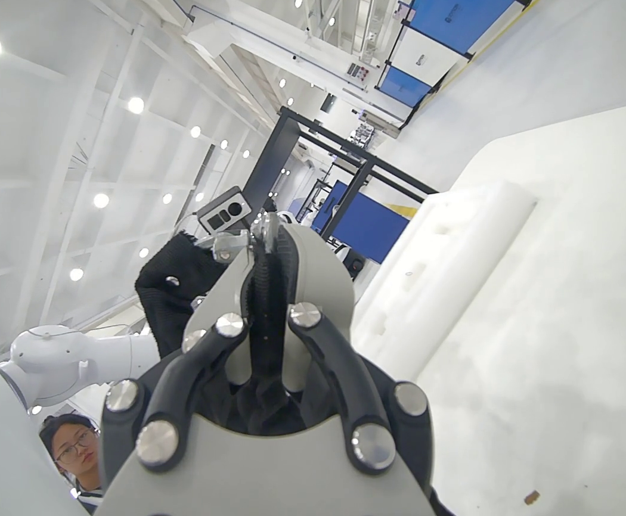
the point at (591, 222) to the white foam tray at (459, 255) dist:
11.7cm
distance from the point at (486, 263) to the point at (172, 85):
491.7cm
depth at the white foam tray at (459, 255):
33.5cm
